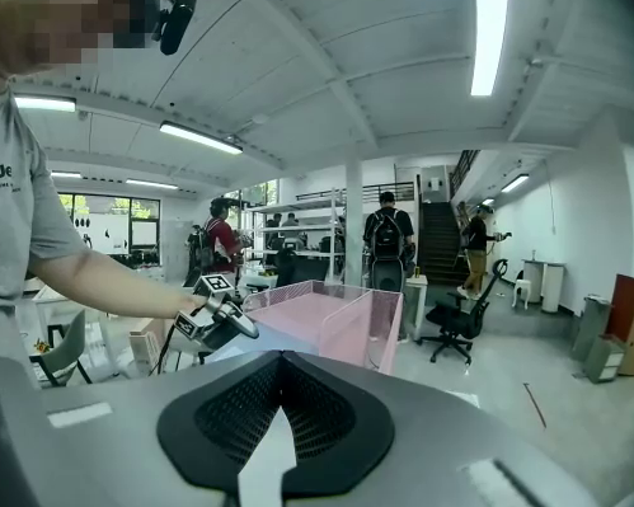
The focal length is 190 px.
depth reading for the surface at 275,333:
1.3 ft
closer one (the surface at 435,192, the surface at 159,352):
the surface at 159,352
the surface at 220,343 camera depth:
1.2 ft
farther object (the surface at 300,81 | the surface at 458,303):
the surface at 458,303
